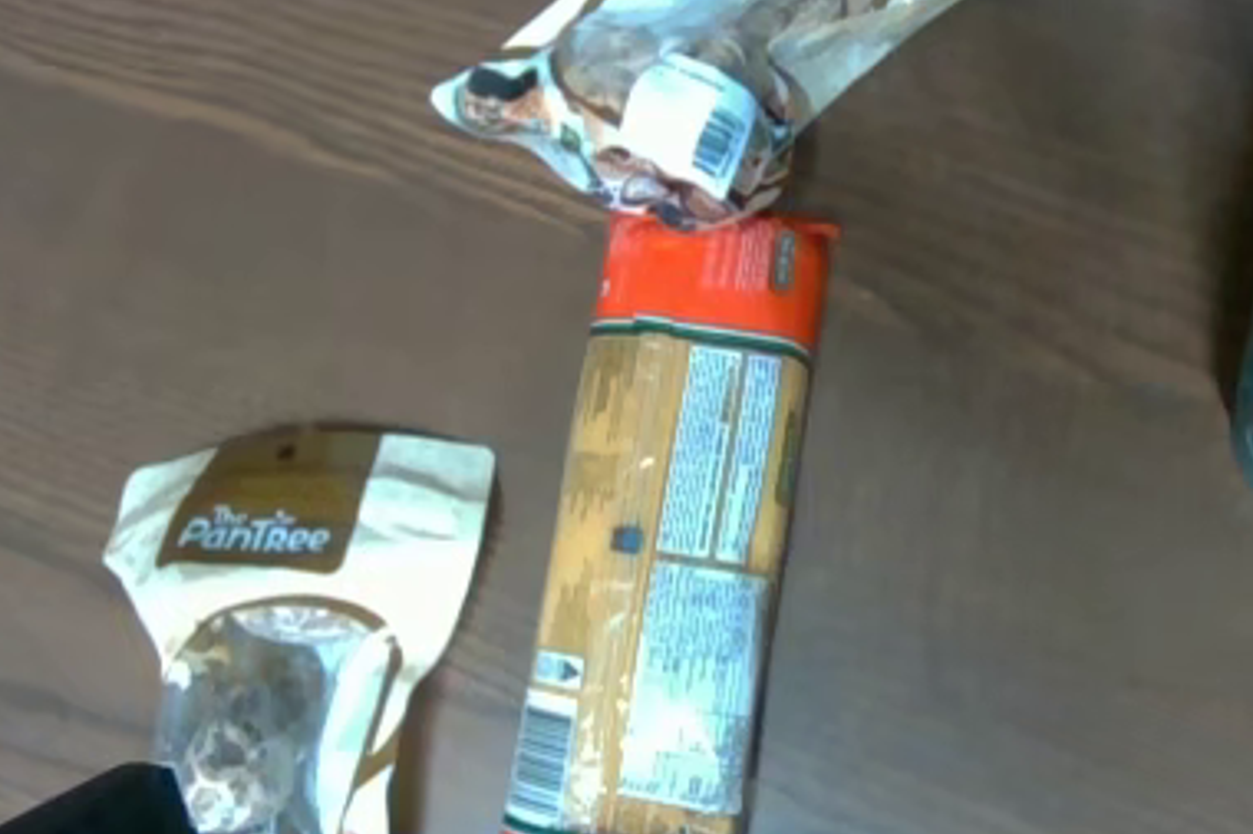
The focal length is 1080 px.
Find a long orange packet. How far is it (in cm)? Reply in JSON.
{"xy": [628, 799], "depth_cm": 36.1}
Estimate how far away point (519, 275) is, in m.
0.43
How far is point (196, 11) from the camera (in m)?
0.47
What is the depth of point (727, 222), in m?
0.39
